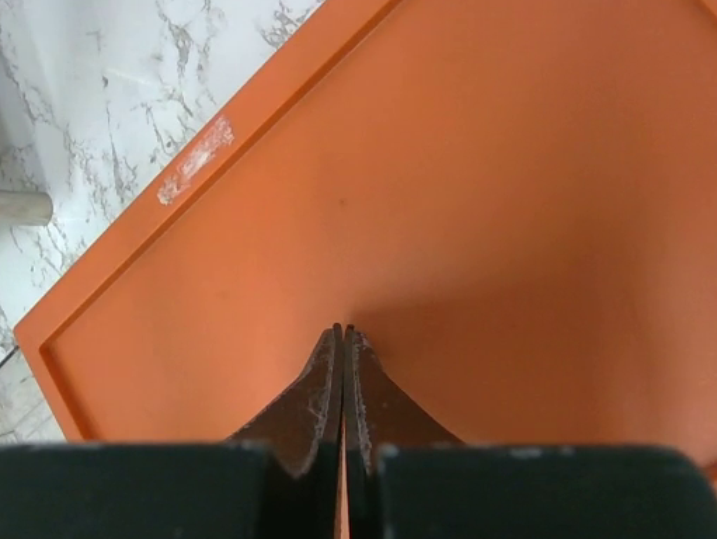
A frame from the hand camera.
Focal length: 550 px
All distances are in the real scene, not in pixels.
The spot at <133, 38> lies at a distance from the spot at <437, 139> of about 30.4 cm.
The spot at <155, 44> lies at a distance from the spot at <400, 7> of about 27.0 cm.
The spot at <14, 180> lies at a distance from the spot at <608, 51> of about 43.7 cm.
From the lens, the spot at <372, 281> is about 15.4 cm away.
